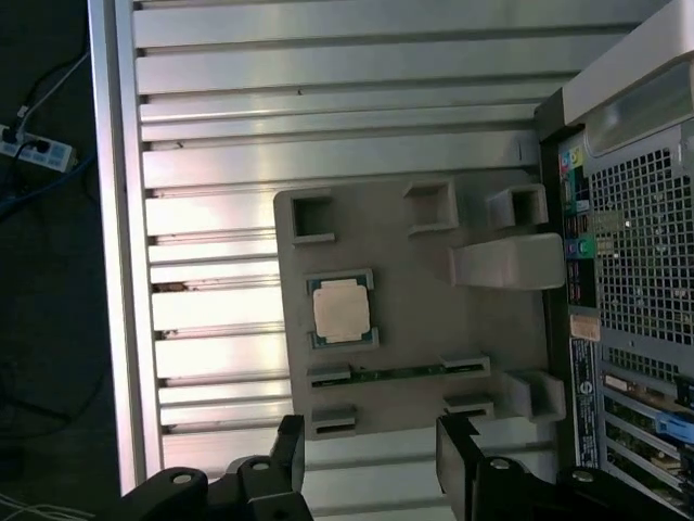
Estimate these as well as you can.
Looking through the camera, the grey fixture @ x=418, y=316 is about thirty-five centimetres away.
The estimated depth of the point at x=294, y=162 from the camera is thirty-six centimetres.
Of the point at x=66, y=294 and the point at x=270, y=486, the one in front from the camera's view is the point at x=270, y=486.
Looking at the point at x=626, y=45 and the point at x=386, y=135, what sits nearer the lens is the point at x=626, y=45.
The camera is separated from the point at x=211, y=113 by thirty-six centimetres.
